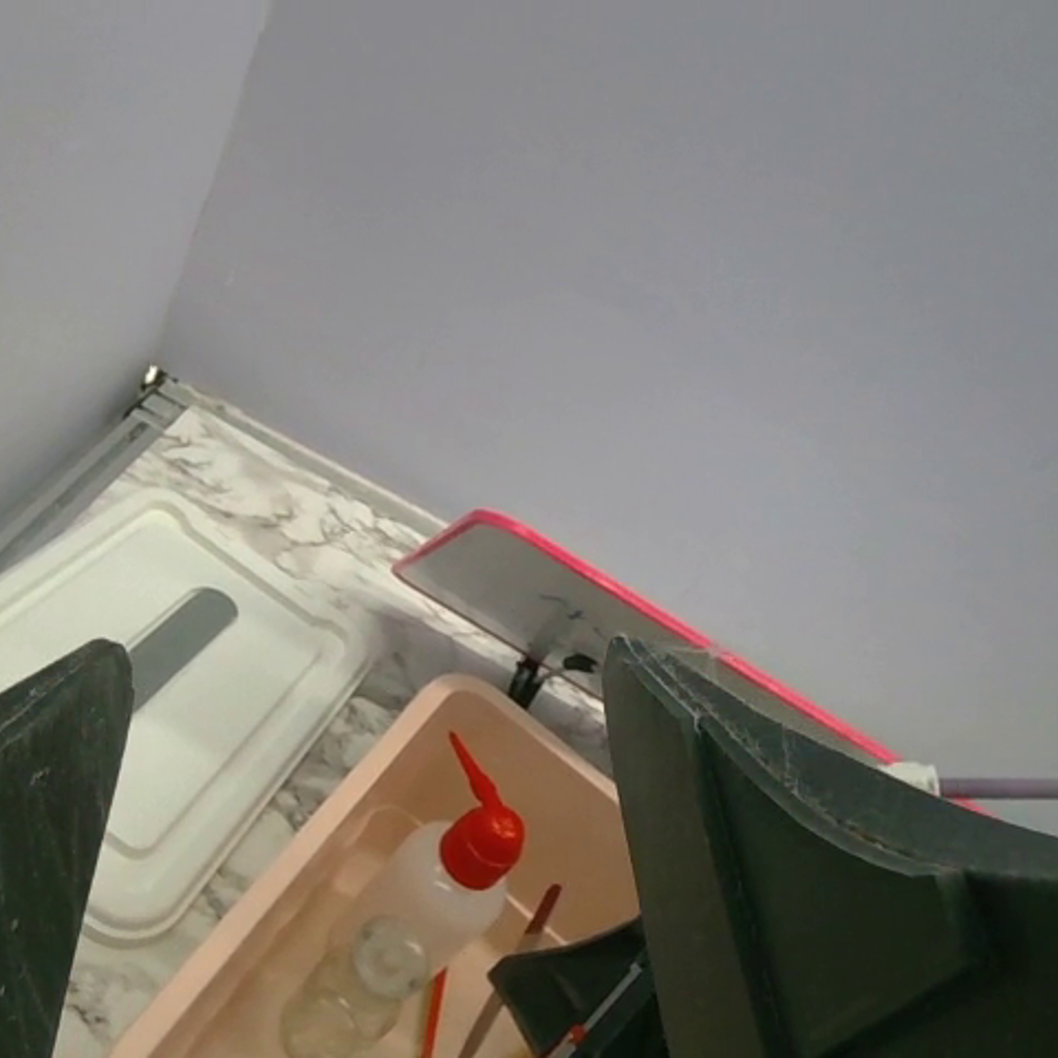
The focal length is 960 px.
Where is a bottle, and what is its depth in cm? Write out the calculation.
Pixel: (439, 887)
Edge pixels: (401, 843), (503, 904)
Apparent size = √((503 − 401)² + (904 − 843)²) = 119 px
Physical size ≈ 5.7 cm
Distance = focal length × physical size ÷ apparent size = 960 × 5.7 ÷ 119 = 46.0 cm
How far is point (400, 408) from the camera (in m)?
0.816
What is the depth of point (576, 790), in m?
0.501
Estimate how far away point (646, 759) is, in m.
0.125
